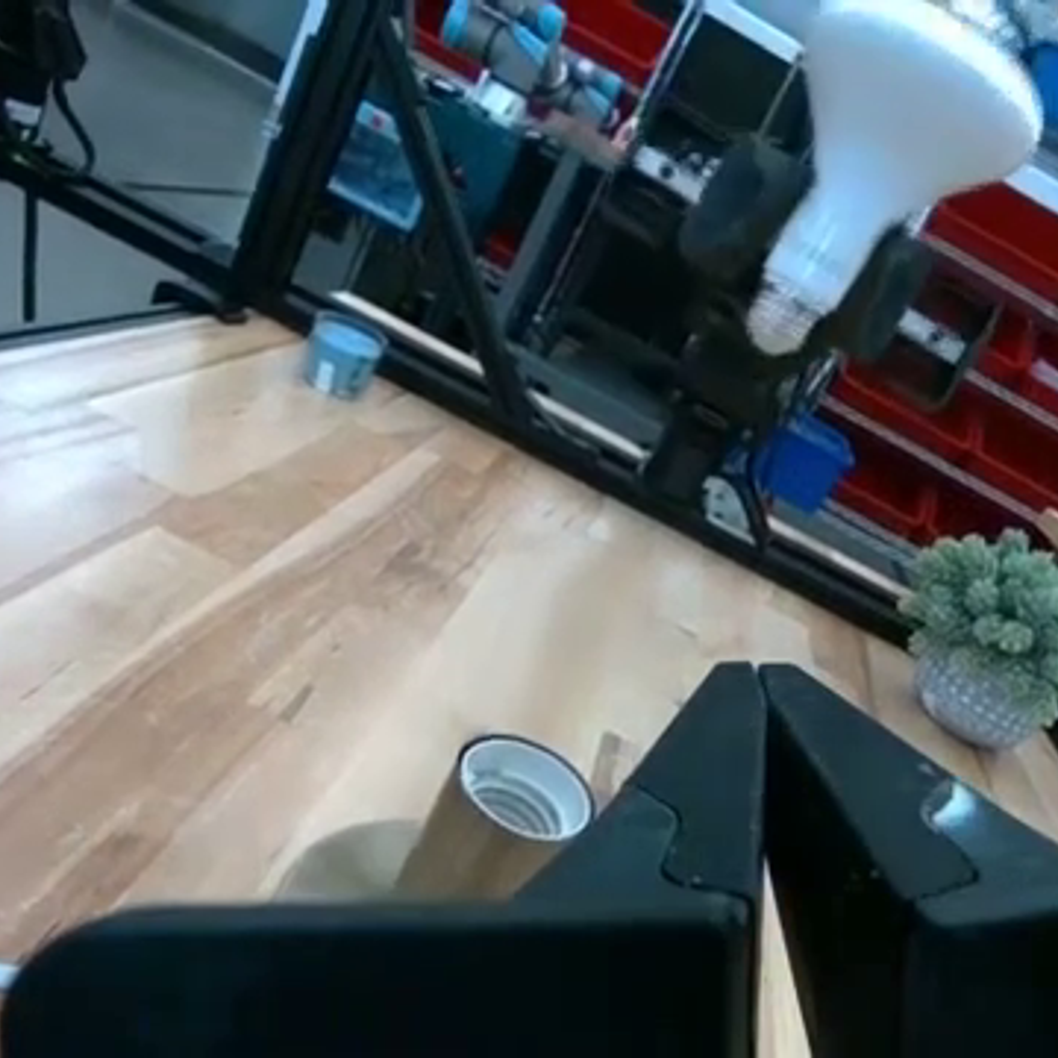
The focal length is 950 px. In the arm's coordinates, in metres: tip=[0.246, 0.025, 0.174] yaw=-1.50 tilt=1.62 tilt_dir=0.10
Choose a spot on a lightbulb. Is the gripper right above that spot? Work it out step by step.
Lightbulb: at (921, 89)
Where the gripper would land: below the image
Gap right in the image ~ 0.017 m
Gap up in the image ~ 0.236 m
Image right, in the arm's axes = (cos(yaw), sin(yaw)) = (cos(-1.50), sin(-1.50)) = (0.071, -0.997)
Image up, in the arm's axes = (-sin(yaw), cos(yaw)) = (0.997, 0.071)
Move = gap right * image right + gap up * image up = 0.017 * (0.071, -0.997) + 0.236 * (0.997, 0.071) = (0.236, 0.000) m
Goal = tip + move = (0.246, 0.025) + (0.236, 0.000) = (0.482, 0.025) m
Length of the move = sqrt(0.236**2 + 0.000**2) = 0.236 m
Lined up (within 0.02 m)? 0.236 >= 0.02, so no
